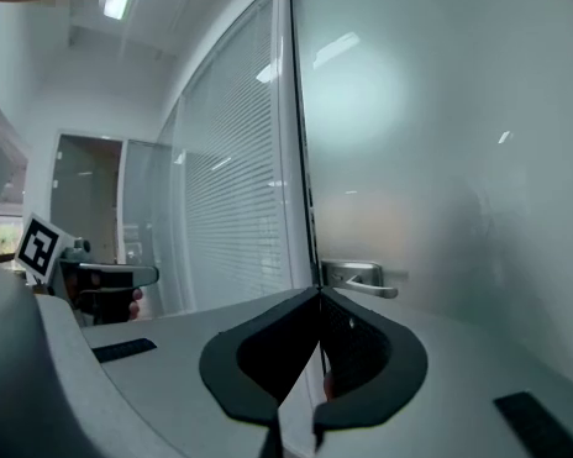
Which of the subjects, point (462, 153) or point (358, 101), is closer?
point (462, 153)

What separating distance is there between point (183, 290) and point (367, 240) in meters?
1.334

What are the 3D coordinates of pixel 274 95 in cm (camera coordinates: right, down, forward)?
(-4.5, -37.9, 45.3)

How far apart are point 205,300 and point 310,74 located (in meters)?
1.113

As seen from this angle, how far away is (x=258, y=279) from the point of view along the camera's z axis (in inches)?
23.60

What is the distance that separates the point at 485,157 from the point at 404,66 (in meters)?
0.249

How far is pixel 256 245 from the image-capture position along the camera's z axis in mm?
585

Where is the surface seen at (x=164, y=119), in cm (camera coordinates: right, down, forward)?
(-129.3, -106.0, 156.3)

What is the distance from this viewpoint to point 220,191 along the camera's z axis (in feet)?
2.377

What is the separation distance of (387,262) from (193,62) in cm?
175.6

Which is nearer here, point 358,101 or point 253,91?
point 358,101

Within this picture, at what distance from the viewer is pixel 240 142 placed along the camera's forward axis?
1.981 ft

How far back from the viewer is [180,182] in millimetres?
1111

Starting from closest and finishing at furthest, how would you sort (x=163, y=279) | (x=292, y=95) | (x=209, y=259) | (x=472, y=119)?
(x=472, y=119)
(x=292, y=95)
(x=209, y=259)
(x=163, y=279)

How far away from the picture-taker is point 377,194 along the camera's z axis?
342 mm

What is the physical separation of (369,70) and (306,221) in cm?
39.7

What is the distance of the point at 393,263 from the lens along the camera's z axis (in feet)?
1.107

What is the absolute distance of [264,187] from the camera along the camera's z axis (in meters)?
0.525

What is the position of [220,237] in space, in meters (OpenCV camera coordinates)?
(-0.269, 0.039, 0.758)

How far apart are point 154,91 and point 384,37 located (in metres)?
2.732

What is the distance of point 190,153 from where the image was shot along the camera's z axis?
96.6 cm

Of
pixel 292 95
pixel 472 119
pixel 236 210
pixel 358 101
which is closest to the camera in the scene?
pixel 472 119

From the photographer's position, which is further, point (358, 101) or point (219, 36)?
point (219, 36)
